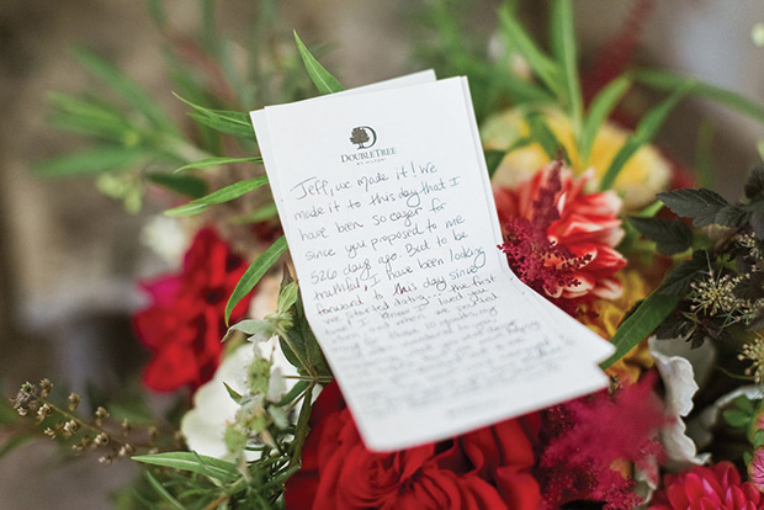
need distance the handwritten note card at x=415, y=265 to the white flower at x=677, y=404
A: 11.0 centimetres
B: 7.7 centimetres
C: 15.9 centimetres
D: 22.8 centimetres

A

Is it the yellow flower at x=604, y=149 or the red rose at x=190, y=314 that's farther from the camera?
A: the yellow flower
B: the red rose

A

The white flower at x=677, y=404 — depth?
A: 21.3 centimetres
B: 31.1 centimetres
C: 14.6 centimetres

B

